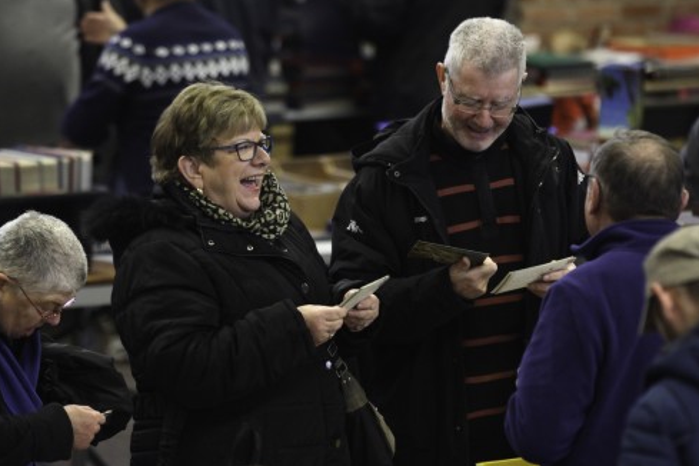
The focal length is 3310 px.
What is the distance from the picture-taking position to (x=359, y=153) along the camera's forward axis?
8.46 m

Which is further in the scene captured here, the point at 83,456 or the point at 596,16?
the point at 596,16

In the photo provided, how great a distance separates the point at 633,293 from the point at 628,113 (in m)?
6.15

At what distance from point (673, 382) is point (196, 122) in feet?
7.43

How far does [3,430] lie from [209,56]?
16.2ft

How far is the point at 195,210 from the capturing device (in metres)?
7.44

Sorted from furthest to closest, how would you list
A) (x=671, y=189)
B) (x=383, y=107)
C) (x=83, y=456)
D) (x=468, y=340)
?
(x=383, y=107)
(x=83, y=456)
(x=468, y=340)
(x=671, y=189)

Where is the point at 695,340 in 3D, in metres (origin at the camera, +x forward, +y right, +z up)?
(5.45, 0.57, -0.18)

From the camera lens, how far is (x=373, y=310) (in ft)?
25.1

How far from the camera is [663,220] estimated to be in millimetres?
6607

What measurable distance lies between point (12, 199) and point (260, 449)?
11.9 feet

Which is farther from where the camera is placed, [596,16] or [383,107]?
[596,16]

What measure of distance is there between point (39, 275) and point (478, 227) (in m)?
1.53

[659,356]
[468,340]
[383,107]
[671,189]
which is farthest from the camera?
[383,107]

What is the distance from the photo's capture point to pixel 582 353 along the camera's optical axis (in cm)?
637

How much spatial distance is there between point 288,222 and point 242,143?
32 cm

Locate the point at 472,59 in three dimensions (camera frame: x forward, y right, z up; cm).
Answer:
(796, 30, 42)

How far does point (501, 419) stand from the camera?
27.1 feet

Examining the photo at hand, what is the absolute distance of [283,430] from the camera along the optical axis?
736 centimetres

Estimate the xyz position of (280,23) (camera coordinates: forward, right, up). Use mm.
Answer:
(16236, -336, 1027)

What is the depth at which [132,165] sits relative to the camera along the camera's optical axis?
12.0 m

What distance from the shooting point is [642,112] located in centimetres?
1407

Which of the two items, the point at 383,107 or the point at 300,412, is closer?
the point at 300,412
